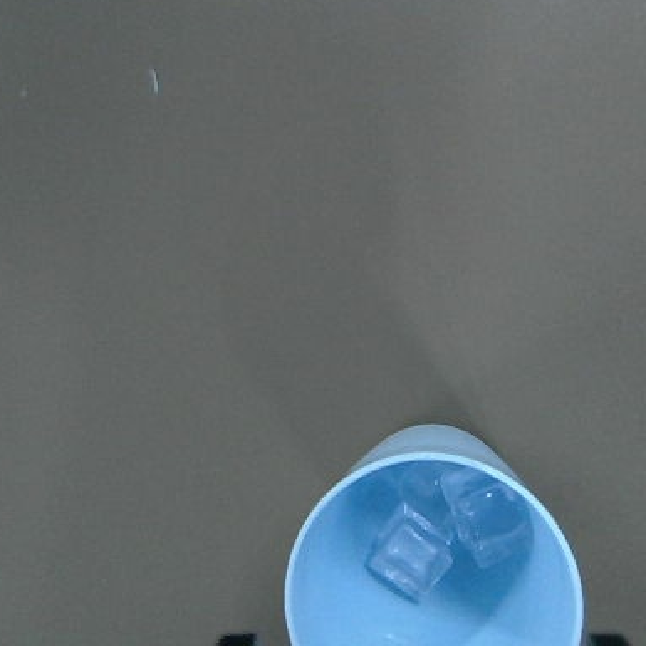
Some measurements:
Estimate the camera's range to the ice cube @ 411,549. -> approximately 27.2 cm
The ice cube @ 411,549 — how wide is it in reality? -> approximately 2.5 cm
